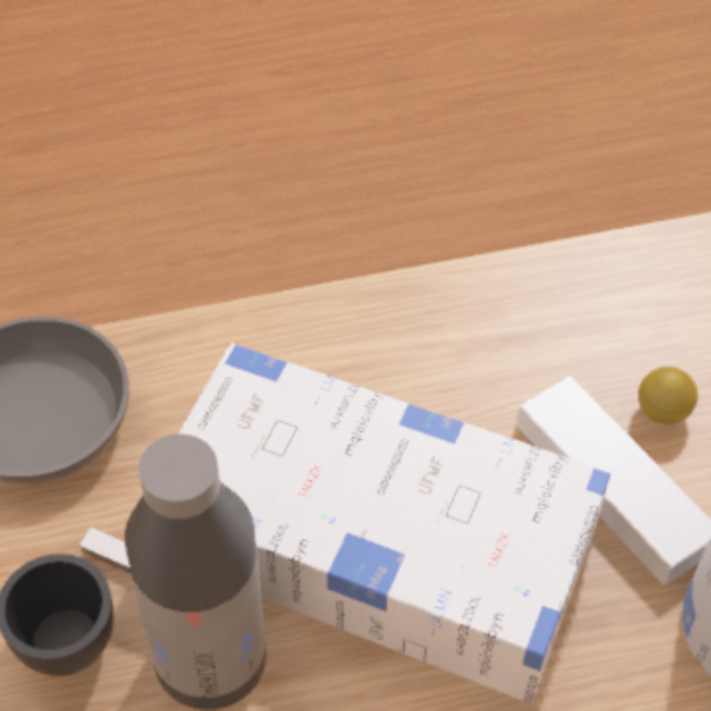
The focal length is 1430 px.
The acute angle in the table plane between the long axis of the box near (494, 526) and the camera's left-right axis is 22°.
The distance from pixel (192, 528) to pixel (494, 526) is 0.168 m.
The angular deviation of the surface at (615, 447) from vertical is 90°.
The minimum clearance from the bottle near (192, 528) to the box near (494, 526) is 0.010 m.
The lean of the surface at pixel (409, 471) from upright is 90°.
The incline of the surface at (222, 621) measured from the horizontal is 90°.
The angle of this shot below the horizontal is 54°.
